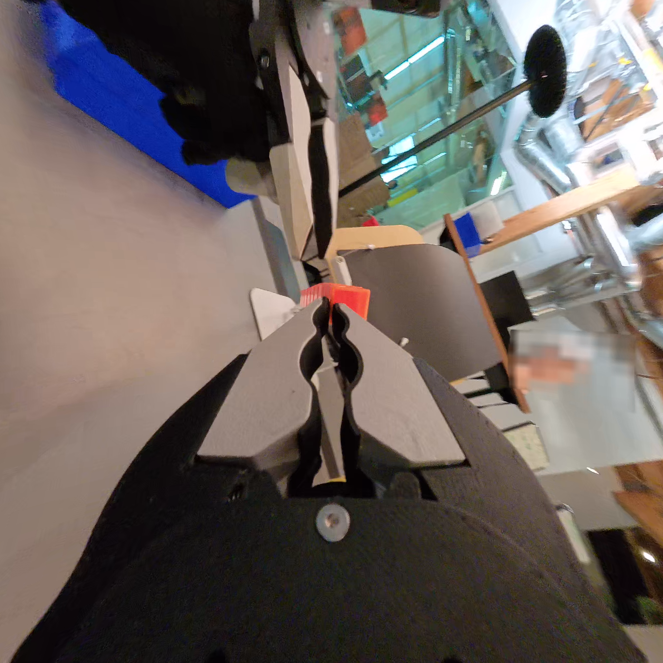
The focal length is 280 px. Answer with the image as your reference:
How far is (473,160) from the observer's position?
15.301ft

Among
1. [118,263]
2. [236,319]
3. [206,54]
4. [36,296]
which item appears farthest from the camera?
[236,319]

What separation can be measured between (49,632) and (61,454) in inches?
9.87

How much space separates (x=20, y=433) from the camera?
0.20m

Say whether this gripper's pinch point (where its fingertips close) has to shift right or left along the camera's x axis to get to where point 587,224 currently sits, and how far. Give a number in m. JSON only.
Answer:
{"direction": "right", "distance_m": 2.318}

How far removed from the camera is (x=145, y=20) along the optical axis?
14.9 cm

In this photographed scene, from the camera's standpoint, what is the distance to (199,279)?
418mm

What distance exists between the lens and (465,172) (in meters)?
4.78

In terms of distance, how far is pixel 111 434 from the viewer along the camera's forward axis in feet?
0.82

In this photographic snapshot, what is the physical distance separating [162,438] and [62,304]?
0.28 meters

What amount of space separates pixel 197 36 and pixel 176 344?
286 mm

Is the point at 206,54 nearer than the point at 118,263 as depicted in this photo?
Yes

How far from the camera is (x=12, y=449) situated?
19.6cm

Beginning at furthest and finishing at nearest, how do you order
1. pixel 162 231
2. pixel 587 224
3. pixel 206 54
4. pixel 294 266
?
pixel 587 224
pixel 294 266
pixel 162 231
pixel 206 54

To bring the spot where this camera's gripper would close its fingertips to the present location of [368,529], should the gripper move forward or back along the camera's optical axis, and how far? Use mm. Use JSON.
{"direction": "back", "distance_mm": 104}

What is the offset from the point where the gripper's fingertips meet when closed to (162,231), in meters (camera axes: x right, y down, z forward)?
(-0.235, -0.123, 0.233)

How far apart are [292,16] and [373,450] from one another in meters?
0.21

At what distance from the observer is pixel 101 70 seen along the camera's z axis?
0.30 metres

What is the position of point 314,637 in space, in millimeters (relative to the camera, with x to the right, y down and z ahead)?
(-2, 42, 38)

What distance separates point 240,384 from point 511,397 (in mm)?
1899

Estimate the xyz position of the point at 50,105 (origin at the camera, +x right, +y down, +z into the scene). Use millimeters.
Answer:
(-310, -249, 307)

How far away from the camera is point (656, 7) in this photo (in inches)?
77.12

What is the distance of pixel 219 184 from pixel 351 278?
0.28 meters

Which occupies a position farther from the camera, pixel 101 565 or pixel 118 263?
pixel 118 263

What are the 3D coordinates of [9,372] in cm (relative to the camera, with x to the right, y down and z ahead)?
(-24.1, 3.0, 20.8)

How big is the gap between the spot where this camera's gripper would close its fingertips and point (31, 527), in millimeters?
258

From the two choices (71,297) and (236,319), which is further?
(236,319)
